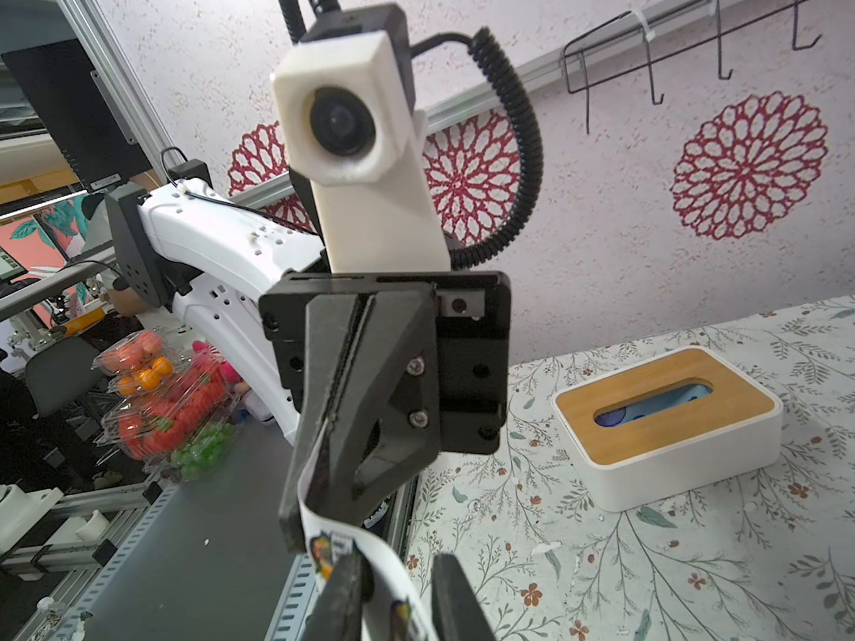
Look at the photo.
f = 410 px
Are the jaws nearer the wooden lid at [666, 418] or the sheet at [409, 628]? Reply in plain English.
Comparing the wooden lid at [666, 418] with the sheet at [409, 628], the fingertips are nearer to the sheet.

